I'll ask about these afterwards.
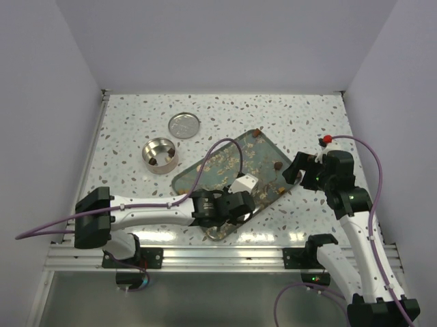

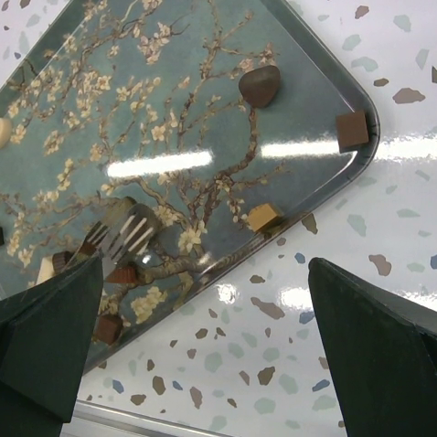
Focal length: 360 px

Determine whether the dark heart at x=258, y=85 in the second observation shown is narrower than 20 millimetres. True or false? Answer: false
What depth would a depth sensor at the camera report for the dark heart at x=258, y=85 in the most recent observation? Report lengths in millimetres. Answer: Seen from the camera, the dark heart at x=258, y=85 in the most recent observation lies at a depth of 276 millimetres.
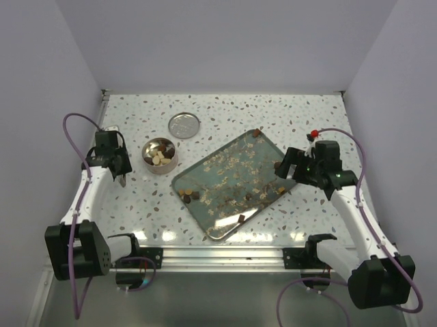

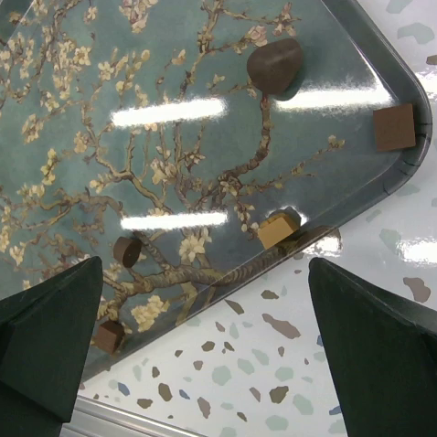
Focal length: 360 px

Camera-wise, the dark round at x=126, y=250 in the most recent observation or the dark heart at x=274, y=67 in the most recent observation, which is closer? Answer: Of the dark round at x=126, y=250 in the most recent observation and the dark heart at x=274, y=67 in the most recent observation, the shallower in depth is the dark heart.
